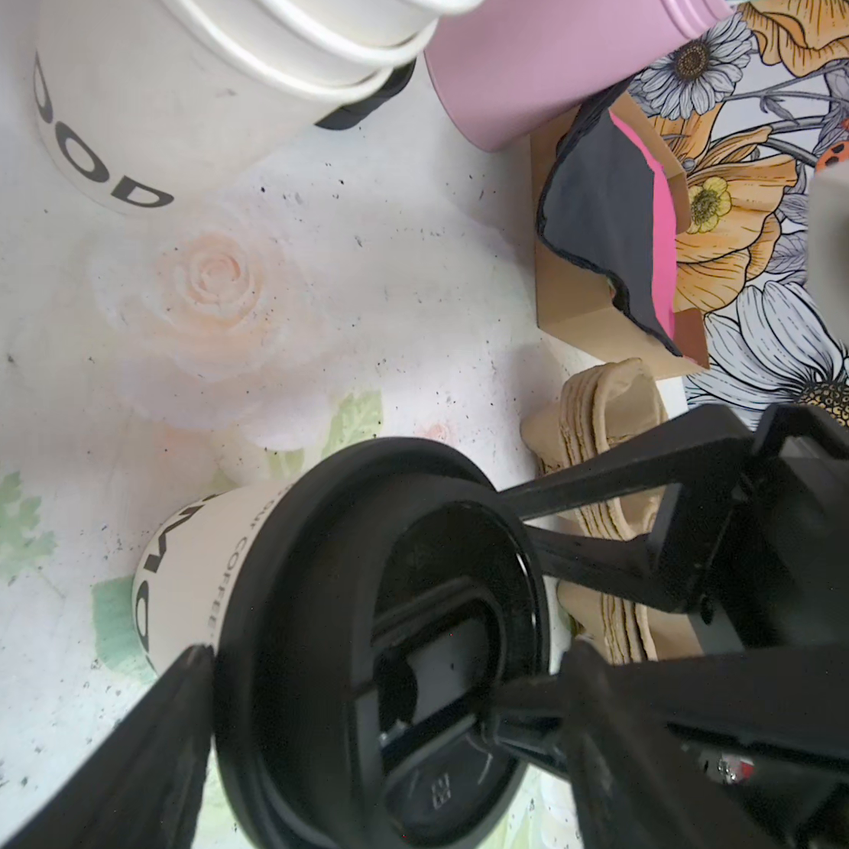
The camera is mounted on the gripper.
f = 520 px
fingertip offset to the white paper cup located at (163,105): 2 inches to the left, then 3 inches up, then 4 inches forward
Up/down to aim the gripper at the black lid located at (361,618) (camera frame): up
